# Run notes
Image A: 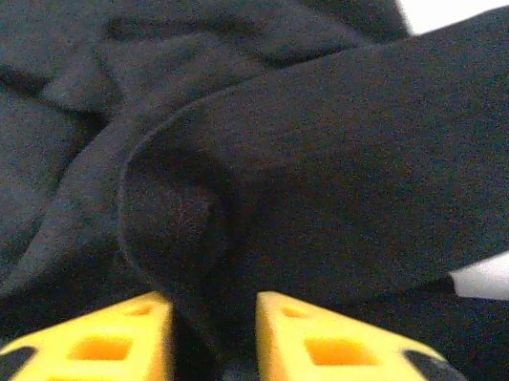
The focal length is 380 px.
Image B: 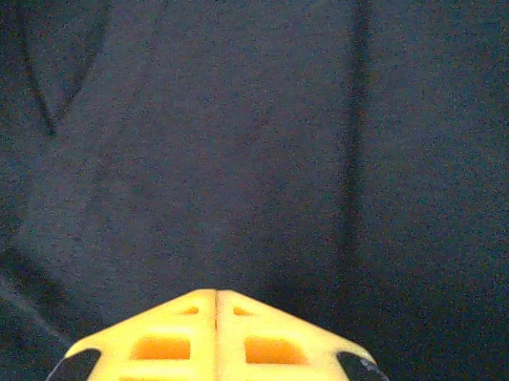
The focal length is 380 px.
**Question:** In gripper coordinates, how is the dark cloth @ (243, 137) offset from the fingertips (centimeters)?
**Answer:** 0.9 right, 2.5 up, 5.4 forward

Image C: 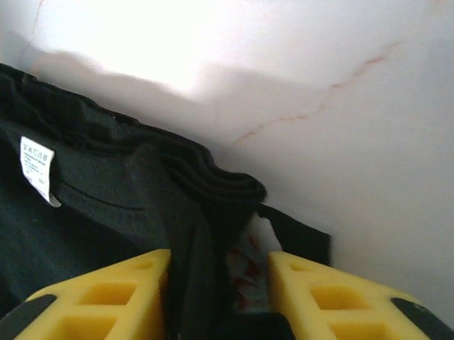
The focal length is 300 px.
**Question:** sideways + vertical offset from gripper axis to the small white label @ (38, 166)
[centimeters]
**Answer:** 8.3 left, 0.8 up

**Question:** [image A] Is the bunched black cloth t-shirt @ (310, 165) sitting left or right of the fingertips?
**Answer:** right

